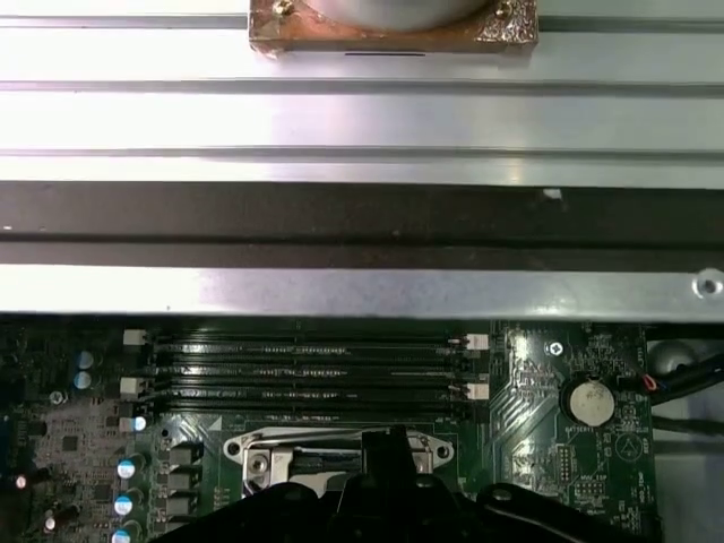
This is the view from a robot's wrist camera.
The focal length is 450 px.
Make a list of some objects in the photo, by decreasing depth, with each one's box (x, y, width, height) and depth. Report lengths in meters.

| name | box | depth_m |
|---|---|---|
| copper heatsink block | [249, 0, 289, 54] | 0.242 |
| black cable | [652, 416, 72, 21] | 0.217 |
| black cable | [650, 354, 74, 51] | 0.212 |
| green computer motherboard | [0, 318, 656, 225] | 0.202 |
| silver capacitor | [72, 371, 21, 19] | 0.197 |
| silver capacitor | [44, 506, 36, 28] | 0.193 |
| silver capacitor | [15, 468, 37, 22] | 0.189 |

